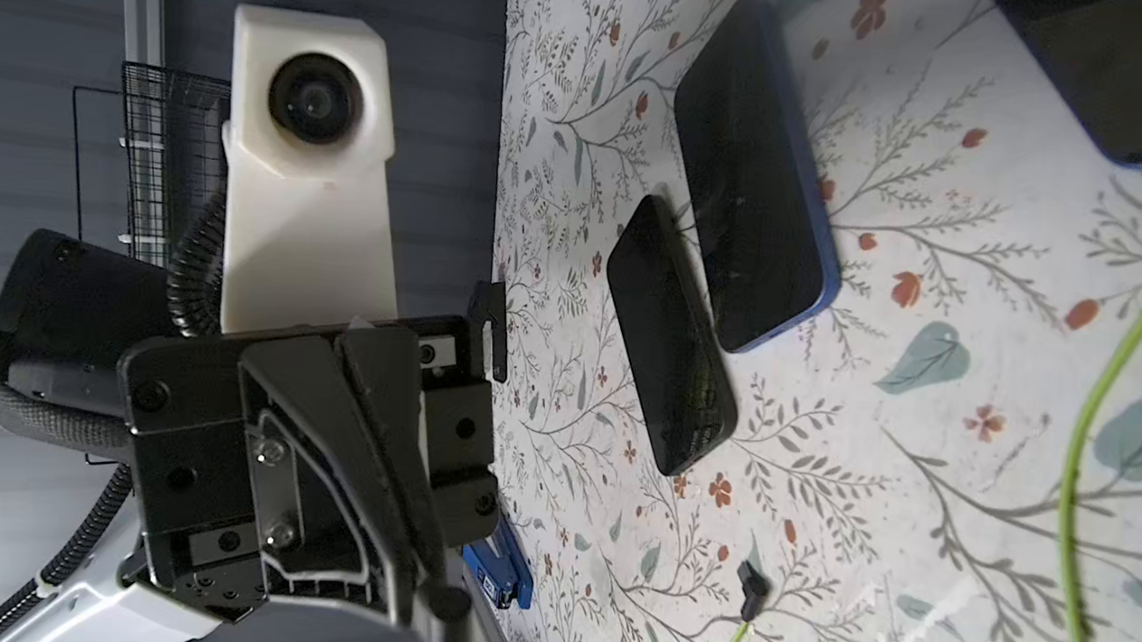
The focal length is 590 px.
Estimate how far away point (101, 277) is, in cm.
20.1
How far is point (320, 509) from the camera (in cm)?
14.0
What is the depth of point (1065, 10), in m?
0.155
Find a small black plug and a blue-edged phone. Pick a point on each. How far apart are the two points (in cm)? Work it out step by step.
Small black plug: pixel (755, 586), depth: about 26.8 cm
Blue-edged phone: pixel (761, 217), depth: about 26.3 cm
Difference across the image: about 15.5 cm
Depth difference = 26.8 - 26.3 = 0.5 cm
Total distance = sqrt(difference across the image^2 + depth difference^2) = sqrt(15.5^2 + 0.5^2) = 15.5 cm
